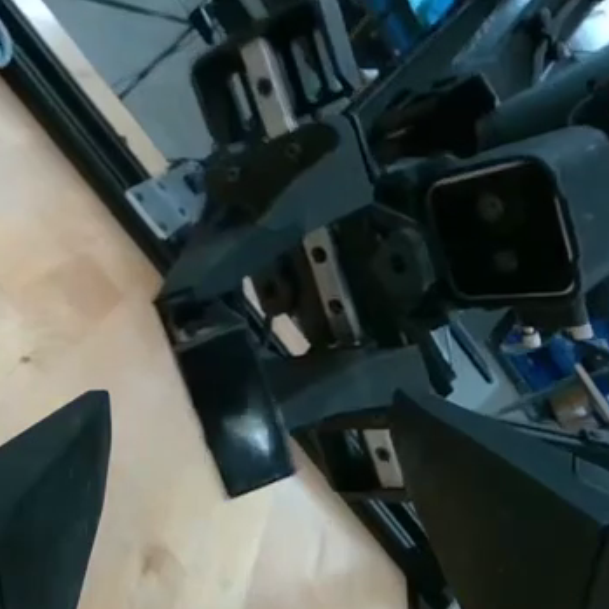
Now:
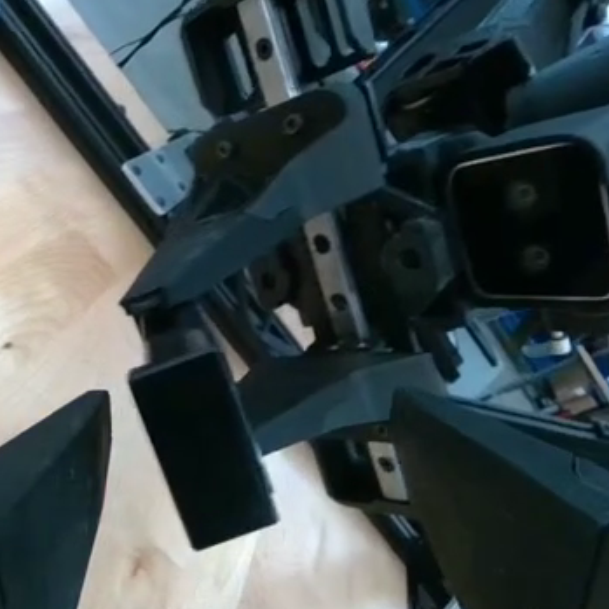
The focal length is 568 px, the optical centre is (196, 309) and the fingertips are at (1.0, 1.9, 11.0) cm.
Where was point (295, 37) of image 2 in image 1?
[291, 77]
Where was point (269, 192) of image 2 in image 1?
[275, 208]
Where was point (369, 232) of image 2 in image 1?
[360, 244]
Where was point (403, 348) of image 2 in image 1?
[395, 344]
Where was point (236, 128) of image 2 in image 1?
[243, 155]
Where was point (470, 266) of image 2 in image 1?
[449, 270]
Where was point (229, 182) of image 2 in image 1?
[236, 203]
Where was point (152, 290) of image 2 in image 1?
[181, 289]
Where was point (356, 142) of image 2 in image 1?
[348, 164]
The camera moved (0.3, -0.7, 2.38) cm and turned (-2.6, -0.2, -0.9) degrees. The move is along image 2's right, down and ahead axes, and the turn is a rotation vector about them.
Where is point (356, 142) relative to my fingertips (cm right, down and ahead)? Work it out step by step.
Match in image 1: (348, 164)
Lens distortion: small
Corrected for the turn = (348, 164) rotated by (2.6, 0.2, 0.9) degrees = (355, 139)
Shift in y = 139 - 142 = -3 px, too small to triangulate
Depth by eye ~ 15.3 cm
Right of the camera = (x - centre x) * depth / focal length = (356 - 196) * 15.3 / 568 = 4.3 cm
Down from the camera = (y - centre y) * depth / focal length = (142 - 309) * 15.3 / 568 = -4.5 cm
From the fingertips = (right, down, depth) - fingertips = (4.3, -4.5, 15.3) - (1.0, 1.9, 11.0) = (3.3, -6.4, 4.3) cm
Between the fingers? no
